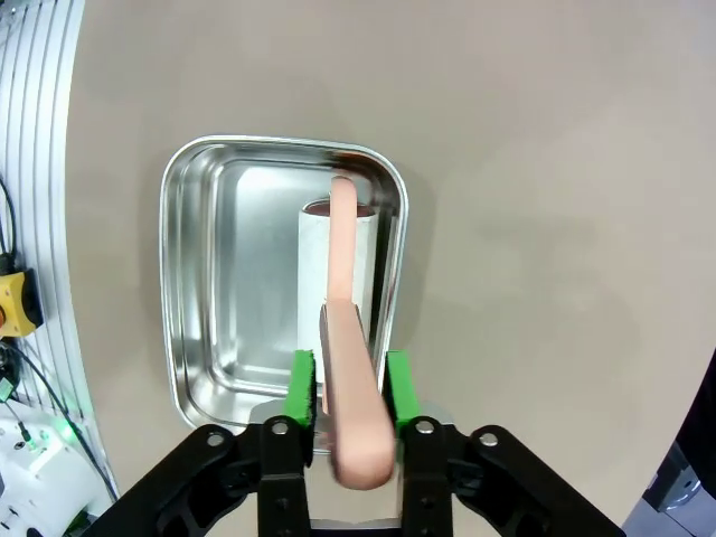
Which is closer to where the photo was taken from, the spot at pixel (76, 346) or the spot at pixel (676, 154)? the spot at pixel (676, 154)
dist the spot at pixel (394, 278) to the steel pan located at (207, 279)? 129 millimeters
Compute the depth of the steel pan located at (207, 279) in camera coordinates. 258 millimeters
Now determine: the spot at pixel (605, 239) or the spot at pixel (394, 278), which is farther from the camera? the spot at pixel (605, 239)
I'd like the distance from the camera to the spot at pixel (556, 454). 316 millimeters
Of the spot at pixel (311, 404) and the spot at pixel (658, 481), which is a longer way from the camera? the spot at pixel (658, 481)
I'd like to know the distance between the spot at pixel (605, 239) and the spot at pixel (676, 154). 99 millimeters
